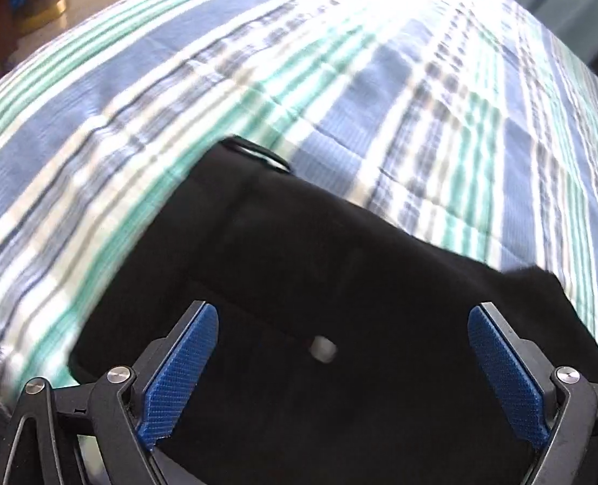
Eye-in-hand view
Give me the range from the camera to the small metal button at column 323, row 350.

16.0 centimetres

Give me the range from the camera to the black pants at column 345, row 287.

16.8 centimetres

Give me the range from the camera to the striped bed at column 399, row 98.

32.8 centimetres

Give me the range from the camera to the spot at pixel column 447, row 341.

18.2 centimetres

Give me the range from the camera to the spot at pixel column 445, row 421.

17.1 centimetres

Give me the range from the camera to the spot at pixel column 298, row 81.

29.0 centimetres

